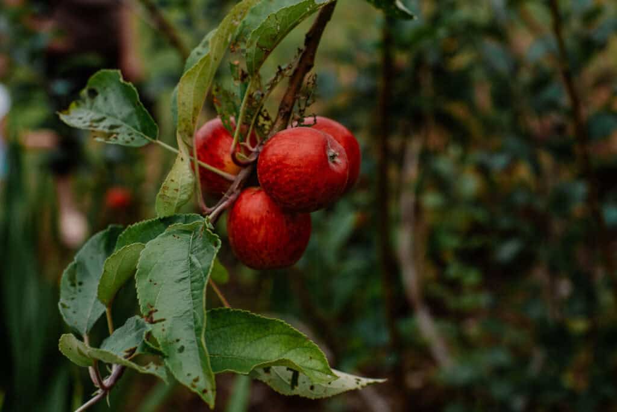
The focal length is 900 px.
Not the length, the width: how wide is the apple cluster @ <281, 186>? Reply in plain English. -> The physical width of the apple cluster @ <281, 186> comes out to 11.4 cm.
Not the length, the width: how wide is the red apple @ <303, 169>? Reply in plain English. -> The physical width of the red apple @ <303, 169> comes out to 6.5 cm.
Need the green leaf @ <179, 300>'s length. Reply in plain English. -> Along its longest axis, the green leaf @ <179, 300> measures 11.2 cm.
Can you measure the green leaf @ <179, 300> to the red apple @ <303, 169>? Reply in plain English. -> The distance separating the green leaf @ <179, 300> and the red apple @ <303, 169> is roughly 13.4 cm.
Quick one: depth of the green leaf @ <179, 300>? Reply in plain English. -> The z-distance from the camera to the green leaf @ <179, 300> is 57.0 cm.
